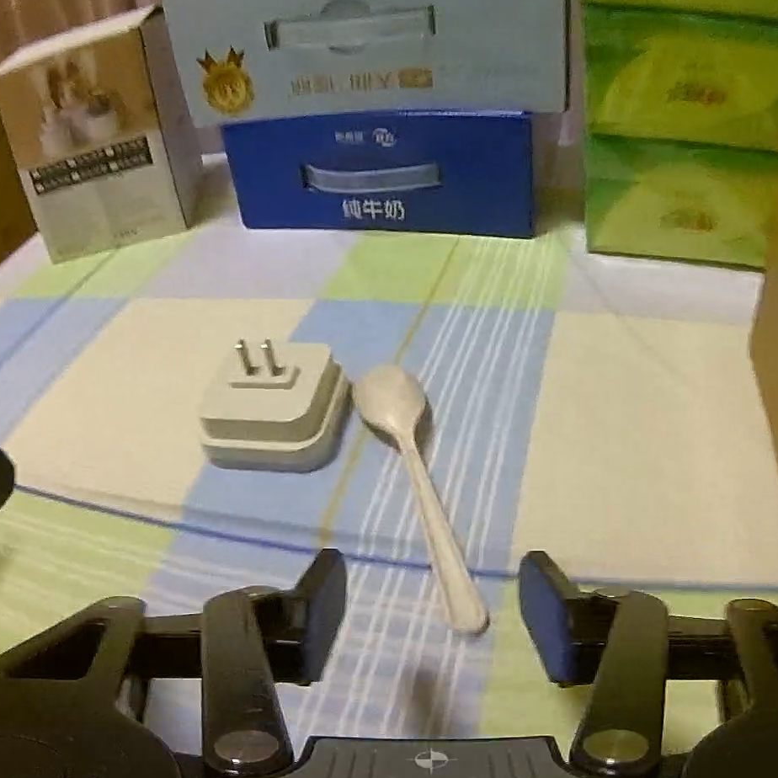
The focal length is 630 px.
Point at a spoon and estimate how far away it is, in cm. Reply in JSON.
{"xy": [391, 403], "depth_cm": 28.2}
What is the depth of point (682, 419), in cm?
27.8
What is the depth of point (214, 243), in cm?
45.3
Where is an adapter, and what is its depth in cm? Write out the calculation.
Position in the image: (270, 411)
Opposite edges: (202, 402), (346, 409)
Size in the image = sqrt((346 - 202)**2 + (409 - 402)**2) = 144 px
Actual size ~ 6.6 cm
Depth = focal length * actual size / size in the image = 630 * 6.6 / 144 = 28.9 cm
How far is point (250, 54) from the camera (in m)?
0.362
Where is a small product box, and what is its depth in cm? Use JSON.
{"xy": [378, 171], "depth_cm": 40.4}
